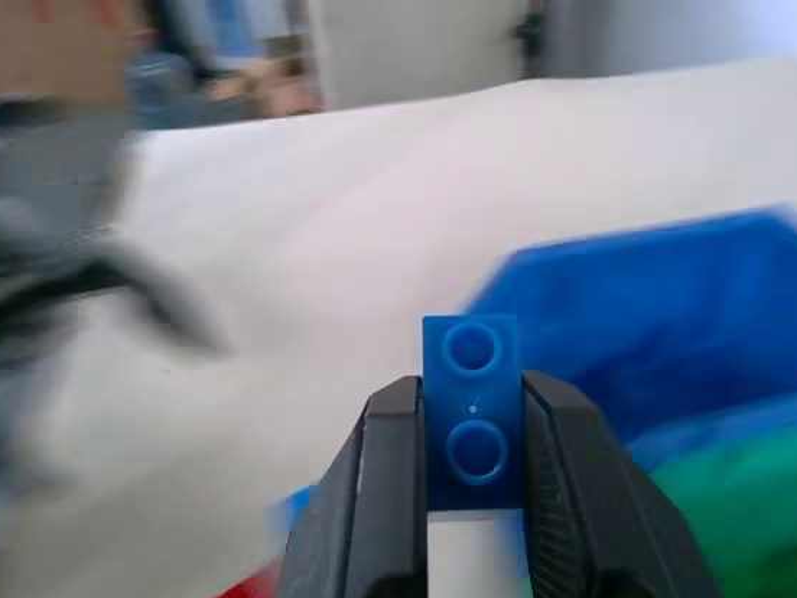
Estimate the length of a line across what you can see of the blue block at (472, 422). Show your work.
True size ≈ 3.0 cm
Endpoints: (470, 318), (475, 509)
Size in the image = √((475 - 470)² + (509 - 318)²) = 191 px
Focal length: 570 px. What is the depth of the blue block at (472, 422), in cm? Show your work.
Depth = focal length · true size / size in the image = 570 · 3.0 / 191 = 9.0 cm
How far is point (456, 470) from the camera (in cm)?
8.6
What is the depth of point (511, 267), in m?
0.231
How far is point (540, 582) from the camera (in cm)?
7.6
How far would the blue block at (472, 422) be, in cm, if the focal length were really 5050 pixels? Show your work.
Depth = focal length · true size / size in the image = 5050 · 3.0 / 191 = 79.3 cm
